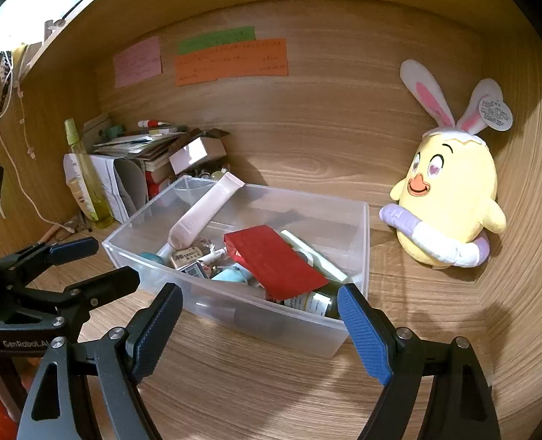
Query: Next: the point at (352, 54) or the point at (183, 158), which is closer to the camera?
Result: point at (352, 54)
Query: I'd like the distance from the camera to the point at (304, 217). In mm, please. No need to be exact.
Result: 285
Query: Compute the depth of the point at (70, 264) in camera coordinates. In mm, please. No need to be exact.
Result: 268
